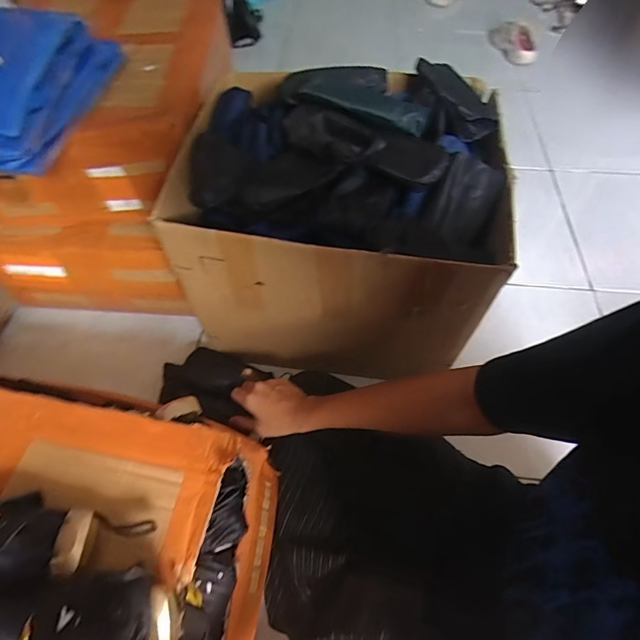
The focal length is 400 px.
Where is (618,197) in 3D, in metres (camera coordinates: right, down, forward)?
(0.813, -0.332, 1.095)

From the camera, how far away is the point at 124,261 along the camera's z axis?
0.669 meters

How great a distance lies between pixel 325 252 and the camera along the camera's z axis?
46.2 cm

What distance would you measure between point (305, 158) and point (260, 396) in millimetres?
330

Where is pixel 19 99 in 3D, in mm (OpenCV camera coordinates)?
(-355, -260, 475)

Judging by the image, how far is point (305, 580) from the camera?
492 mm

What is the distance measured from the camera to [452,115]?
21.84 inches

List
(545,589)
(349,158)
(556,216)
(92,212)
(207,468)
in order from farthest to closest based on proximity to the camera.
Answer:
(556,216)
(92,212)
(349,158)
(207,468)
(545,589)

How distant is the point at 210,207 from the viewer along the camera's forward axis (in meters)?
0.496

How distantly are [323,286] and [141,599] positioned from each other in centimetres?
35.8

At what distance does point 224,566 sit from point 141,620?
0.100 metres

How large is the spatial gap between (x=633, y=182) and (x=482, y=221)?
0.867 meters

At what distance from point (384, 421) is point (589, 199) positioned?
102.0 cm

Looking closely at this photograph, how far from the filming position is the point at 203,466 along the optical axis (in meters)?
0.404

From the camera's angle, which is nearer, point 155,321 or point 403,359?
point 403,359

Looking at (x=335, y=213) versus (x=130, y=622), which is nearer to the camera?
(x=130, y=622)

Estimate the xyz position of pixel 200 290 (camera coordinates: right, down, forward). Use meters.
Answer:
(-0.171, -0.042, 0.575)

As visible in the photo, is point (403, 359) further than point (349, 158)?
Yes

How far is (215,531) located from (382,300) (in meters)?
0.324

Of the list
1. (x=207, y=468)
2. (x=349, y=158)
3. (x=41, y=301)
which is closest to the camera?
(x=207, y=468)

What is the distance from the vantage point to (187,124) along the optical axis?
1.884 ft

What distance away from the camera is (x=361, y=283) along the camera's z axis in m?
0.497

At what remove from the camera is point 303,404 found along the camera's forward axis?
1.791 ft
